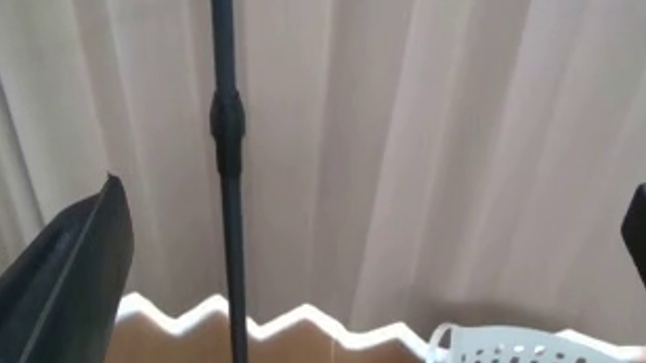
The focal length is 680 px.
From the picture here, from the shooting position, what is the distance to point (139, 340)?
4.715 feet

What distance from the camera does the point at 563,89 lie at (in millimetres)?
1054

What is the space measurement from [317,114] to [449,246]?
369 mm

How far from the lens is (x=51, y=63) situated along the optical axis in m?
1.09

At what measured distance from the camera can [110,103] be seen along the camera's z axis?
1150 mm

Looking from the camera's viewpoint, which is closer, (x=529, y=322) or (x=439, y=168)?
(x=439, y=168)

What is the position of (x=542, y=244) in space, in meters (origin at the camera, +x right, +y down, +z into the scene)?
(0.417, 0.121, 1.279)

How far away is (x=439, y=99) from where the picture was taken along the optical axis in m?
1.10

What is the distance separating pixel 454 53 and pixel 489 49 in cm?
5.3

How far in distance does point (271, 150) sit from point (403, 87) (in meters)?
0.26

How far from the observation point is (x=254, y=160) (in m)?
1.19

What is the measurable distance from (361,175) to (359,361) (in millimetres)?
457

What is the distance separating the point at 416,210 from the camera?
4.158 ft

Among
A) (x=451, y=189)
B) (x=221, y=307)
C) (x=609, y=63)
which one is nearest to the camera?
(x=609, y=63)

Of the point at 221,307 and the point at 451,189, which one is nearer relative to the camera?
the point at 451,189

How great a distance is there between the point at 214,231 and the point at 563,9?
762mm

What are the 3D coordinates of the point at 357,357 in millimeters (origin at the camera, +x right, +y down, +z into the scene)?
(77, 381, 1445)

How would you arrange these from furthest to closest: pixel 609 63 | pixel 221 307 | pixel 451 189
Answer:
pixel 221 307 > pixel 451 189 > pixel 609 63

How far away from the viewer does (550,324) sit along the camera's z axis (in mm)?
1443

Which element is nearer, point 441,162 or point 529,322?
point 441,162

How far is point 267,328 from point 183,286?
0.21 m

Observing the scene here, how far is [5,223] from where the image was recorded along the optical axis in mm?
1343

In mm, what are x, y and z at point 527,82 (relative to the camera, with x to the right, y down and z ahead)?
(313, -148, 1052)
